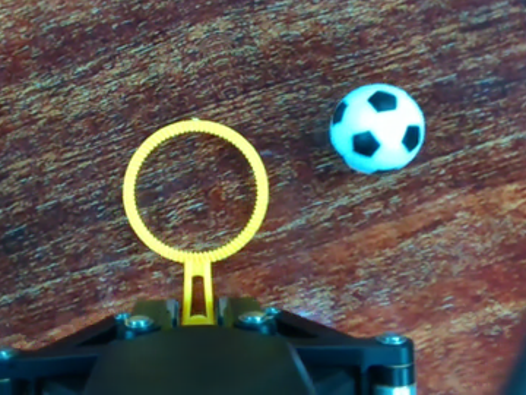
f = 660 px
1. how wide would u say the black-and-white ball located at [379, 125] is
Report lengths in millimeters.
34 millimetres
